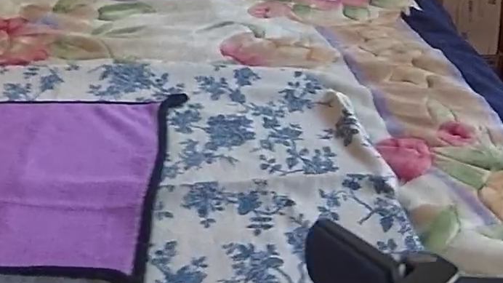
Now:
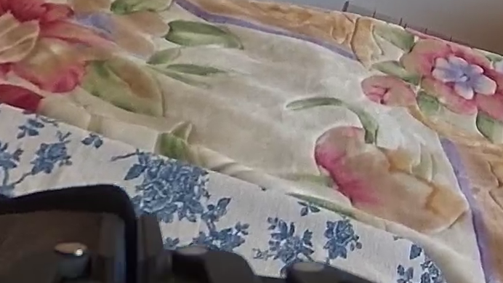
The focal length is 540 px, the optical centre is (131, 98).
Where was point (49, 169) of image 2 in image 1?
[51, 87]
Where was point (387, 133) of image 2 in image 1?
[271, 31]
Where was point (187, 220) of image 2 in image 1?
[144, 89]
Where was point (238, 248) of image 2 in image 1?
[180, 92]
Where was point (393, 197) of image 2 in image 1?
[281, 59]
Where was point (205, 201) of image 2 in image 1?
[153, 78]
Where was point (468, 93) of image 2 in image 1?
out of view
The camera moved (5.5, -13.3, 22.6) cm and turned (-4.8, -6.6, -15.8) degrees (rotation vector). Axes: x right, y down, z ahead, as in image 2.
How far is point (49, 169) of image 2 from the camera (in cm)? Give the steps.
Match in image 1: (51, 87)
Lens distortion: small
Without the rotation = (51, 87) rotated by (4.8, 6.6, 15.8) degrees = (125, 30)
Shift in y = 30 − 169 = -139 px
Pixels from centre = 30 − 98 = -68 px
Depth = (focal length × move down − pixels from centre × move ahead) ÷ shift = (540 × (-13.3) − (-68) × 22.6) ÷ (-139) = (-7182 − (-1536.8)) ÷ (-139) = -5645.2 ÷ (-139) = 40.6 cm
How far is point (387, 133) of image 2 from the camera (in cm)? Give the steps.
Match in image 1: (271, 31)
Lens distortion: too large to triangulate
Depth by eye ≈ 55.1 cm
